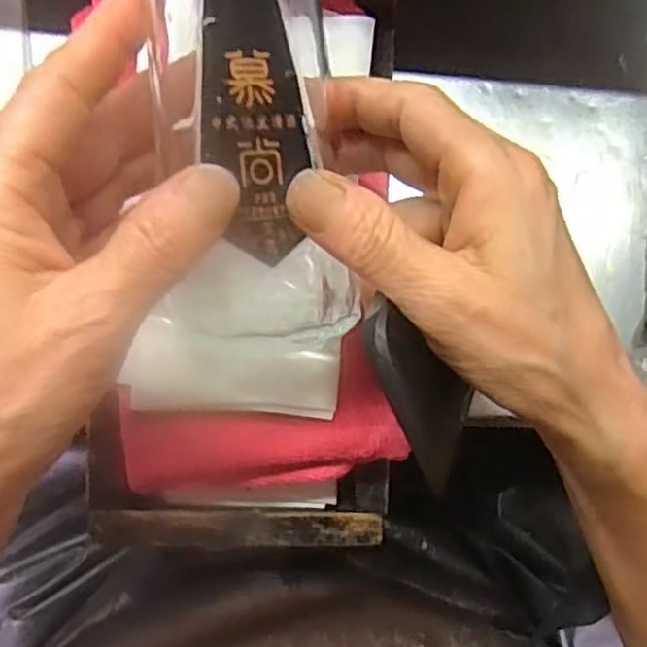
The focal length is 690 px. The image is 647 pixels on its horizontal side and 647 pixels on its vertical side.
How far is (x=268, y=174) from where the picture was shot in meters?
0.217

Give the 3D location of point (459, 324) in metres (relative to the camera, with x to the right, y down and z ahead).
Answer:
(0.041, 0.002, 0.206)

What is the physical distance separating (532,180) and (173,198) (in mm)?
104

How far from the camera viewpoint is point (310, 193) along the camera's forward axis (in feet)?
0.692

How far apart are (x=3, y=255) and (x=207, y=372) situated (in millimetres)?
92

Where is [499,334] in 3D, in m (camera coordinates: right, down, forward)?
(0.053, 0.004, 0.203)

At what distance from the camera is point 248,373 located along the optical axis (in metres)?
0.275

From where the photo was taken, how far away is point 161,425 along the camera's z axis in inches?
10.46

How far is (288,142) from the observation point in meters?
0.225

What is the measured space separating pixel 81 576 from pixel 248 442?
0.190 m

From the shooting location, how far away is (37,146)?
20.9 centimetres

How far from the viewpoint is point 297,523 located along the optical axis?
0.909 ft

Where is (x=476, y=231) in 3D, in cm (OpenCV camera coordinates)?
(4.7, -2.5, 21.2)

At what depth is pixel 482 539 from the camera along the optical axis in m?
0.404

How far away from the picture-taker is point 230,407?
26.9 cm
